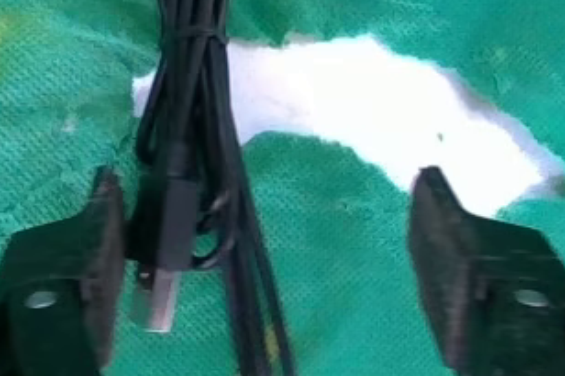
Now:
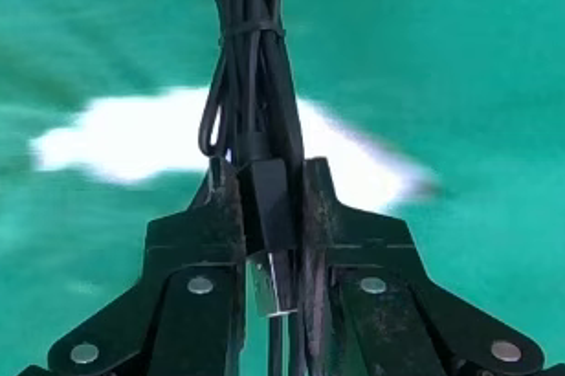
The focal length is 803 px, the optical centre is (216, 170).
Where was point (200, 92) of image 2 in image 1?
[328, 44]
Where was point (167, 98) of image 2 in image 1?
[297, 49]
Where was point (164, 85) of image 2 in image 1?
[297, 34]
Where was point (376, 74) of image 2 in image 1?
[529, 46]
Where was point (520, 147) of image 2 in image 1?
out of view
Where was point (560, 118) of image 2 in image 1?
out of view
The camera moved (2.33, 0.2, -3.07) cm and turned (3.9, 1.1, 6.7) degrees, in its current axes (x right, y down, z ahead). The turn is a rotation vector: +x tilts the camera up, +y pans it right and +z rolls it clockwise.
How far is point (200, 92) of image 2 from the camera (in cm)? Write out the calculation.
In image 1: (328, 44)
Lens distortion: small
With the camera's turn undone = (328, 44) rotated by (-3.9, -1.1, -6.7) degrees = (299, 88)
Disparity in x = 299 - 200 = 99 px
Pixels from centre = 299 - 216 = 83 px
Depth = (focal length * move right - pixels from centre * move ahead) / disparity = (803 * 2.33 - 83 * (-3.07)) / 99 = (1870.99 - (-254.81)) / 99 = 2125.8 / 99 = 21.5 cm
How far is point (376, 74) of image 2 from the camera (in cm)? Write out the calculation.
In image 1: (529, 46)
Lens distortion: small
With the camera's turn undone = (529, 46) rotated by (-3.9, -1.1, -6.7) degrees = (495, 68)
Disparity in x = 495 - 376 = 119 px
Pixels from centre = 495 - 216 = 279 px
Depth = (focal length * move right - pixels from centre * move ahead) / disparity = (803 * 2.33 - 279 * (-3.07)) / 119 = (1870.99 - (-856.53)) / 119 = 2727.52 / 119 = 22.9 cm
